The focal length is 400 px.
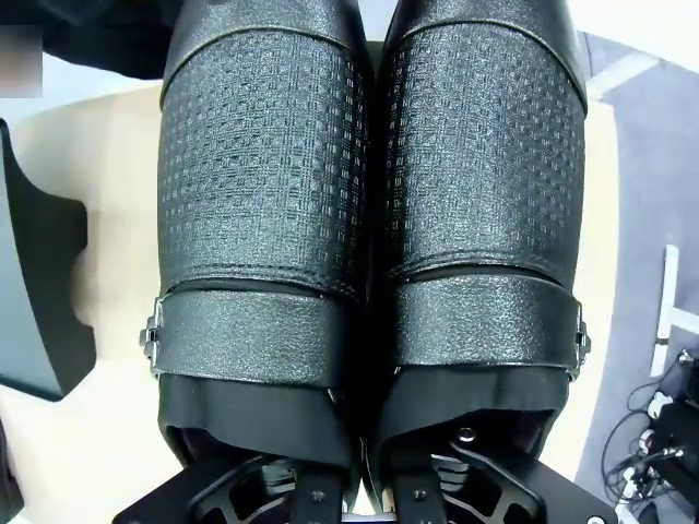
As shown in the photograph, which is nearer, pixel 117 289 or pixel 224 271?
pixel 224 271

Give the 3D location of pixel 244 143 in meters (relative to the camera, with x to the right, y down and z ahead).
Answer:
(-0.028, -0.033, 0.098)

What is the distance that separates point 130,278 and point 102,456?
0.711 ft

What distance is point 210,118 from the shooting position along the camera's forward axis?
9.9cm

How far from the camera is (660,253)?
116.7cm

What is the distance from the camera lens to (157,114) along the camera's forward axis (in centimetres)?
31.1

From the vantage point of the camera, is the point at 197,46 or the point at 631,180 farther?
the point at 631,180

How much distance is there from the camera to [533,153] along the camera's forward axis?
0.099 metres

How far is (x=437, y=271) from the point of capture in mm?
98

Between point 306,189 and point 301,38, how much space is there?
45 mm

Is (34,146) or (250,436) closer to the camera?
(250,436)

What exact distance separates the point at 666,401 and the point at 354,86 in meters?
1.732

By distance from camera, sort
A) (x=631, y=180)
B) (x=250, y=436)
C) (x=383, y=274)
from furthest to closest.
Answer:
1. (x=631, y=180)
2. (x=383, y=274)
3. (x=250, y=436)

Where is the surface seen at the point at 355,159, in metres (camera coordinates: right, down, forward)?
(0.001, -0.031, 0.109)

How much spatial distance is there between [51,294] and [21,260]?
0.050m

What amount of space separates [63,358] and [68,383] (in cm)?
2.4

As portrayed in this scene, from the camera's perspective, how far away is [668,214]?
115.0cm

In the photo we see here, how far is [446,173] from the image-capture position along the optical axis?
0.331ft

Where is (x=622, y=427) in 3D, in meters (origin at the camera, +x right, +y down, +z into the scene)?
(1.094, 0.635, 1.238)

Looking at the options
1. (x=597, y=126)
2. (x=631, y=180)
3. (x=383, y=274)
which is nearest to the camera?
(x=383, y=274)

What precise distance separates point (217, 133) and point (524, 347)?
0.096 meters

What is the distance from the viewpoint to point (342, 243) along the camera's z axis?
0.347 ft

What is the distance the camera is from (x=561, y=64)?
0.102 m
